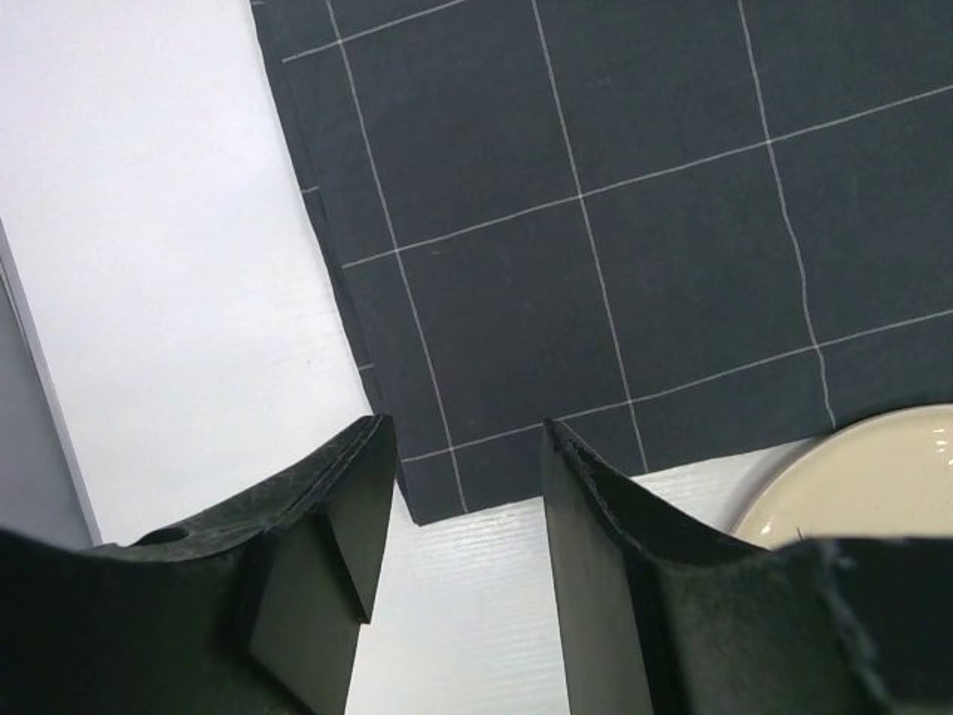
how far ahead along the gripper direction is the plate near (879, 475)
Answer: approx. 0.046 m
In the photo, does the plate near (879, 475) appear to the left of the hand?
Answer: no
